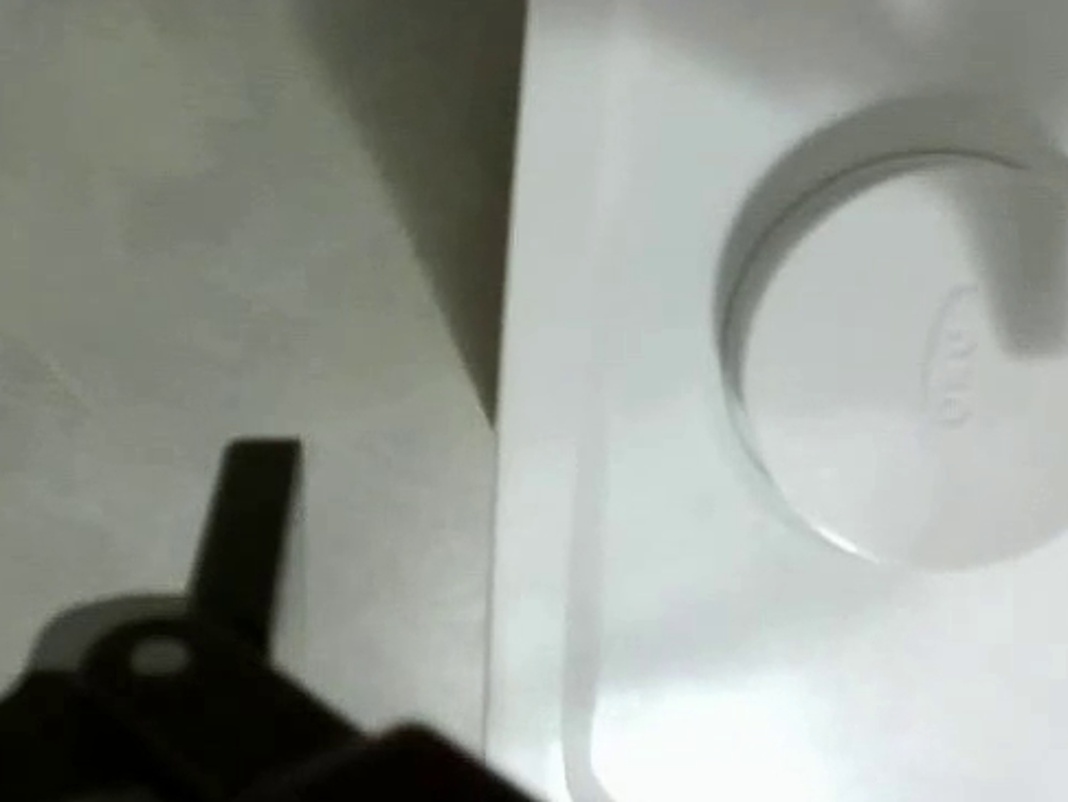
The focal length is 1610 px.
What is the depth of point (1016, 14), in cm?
19.3
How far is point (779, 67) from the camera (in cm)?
19.5
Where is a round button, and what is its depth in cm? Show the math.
Location: (943, 350)
Endpoints: (905, 159), (986, 564)
Apparent span = √((986 − 905)² + (564 − 159)²) = 413 px
Actual span ≈ 5.3 cm
Depth = focal length × actual span ÷ apparent span = 1610 × 5.3 ÷ 413 = 20.7 cm
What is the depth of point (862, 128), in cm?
19.6
